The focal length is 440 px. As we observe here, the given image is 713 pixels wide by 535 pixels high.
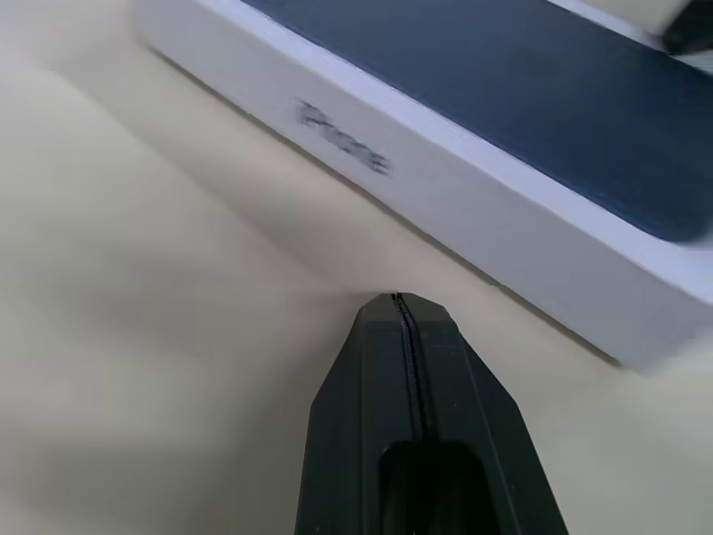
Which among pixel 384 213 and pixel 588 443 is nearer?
pixel 588 443

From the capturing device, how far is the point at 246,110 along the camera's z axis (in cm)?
11.9

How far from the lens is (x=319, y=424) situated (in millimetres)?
63

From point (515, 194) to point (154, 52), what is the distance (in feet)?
0.39

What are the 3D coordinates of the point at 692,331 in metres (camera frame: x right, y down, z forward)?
(0.059, 0.010, 0.077)

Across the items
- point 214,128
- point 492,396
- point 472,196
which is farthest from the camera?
point 214,128

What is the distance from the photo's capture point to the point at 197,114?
12.1 cm

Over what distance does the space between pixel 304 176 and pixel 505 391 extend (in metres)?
0.07

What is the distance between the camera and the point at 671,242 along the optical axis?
0.08 m

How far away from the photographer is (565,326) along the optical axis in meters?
0.10

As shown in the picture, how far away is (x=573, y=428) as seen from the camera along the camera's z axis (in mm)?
87

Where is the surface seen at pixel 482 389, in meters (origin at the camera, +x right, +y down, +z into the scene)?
(0.019, 0.018, 0.066)

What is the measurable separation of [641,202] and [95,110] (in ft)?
0.44

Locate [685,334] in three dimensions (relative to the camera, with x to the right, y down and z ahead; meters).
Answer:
(0.059, 0.011, 0.078)

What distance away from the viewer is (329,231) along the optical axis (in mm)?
107

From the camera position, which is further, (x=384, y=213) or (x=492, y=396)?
(x=384, y=213)

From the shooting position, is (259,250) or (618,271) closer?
(618,271)

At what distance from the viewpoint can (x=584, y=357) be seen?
9.6 cm

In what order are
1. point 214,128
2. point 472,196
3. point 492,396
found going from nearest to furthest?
1. point 492,396
2. point 472,196
3. point 214,128

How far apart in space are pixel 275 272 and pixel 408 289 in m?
0.03

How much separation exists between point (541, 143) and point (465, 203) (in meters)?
0.02

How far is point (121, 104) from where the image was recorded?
0.396ft
